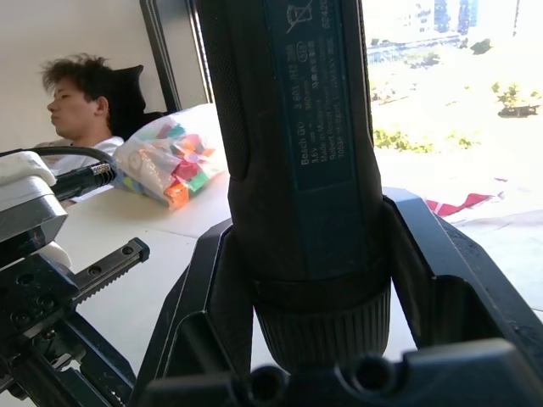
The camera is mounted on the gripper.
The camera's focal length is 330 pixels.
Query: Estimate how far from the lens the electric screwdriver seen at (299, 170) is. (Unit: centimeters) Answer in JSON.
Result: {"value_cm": 6.5}
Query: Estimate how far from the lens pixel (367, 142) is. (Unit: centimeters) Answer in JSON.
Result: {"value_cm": 6.7}
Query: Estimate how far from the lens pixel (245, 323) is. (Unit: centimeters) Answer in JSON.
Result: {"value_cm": 7.7}
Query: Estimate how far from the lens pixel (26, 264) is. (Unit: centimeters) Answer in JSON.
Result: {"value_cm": 14.8}
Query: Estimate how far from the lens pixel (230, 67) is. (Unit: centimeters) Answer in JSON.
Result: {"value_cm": 6.4}
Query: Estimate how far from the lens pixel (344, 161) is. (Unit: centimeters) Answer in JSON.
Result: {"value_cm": 6.6}
